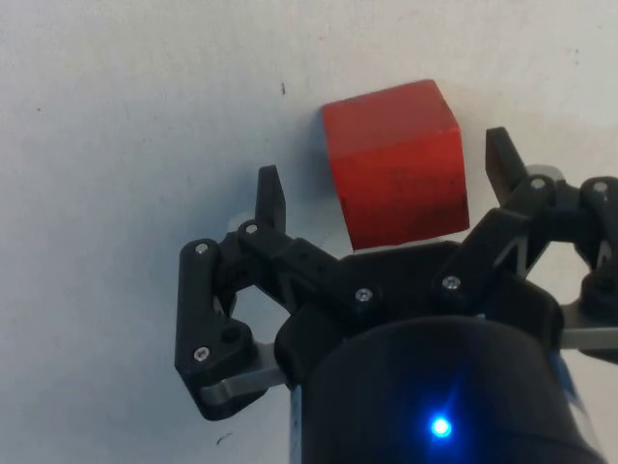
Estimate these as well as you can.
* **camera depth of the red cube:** 22 cm
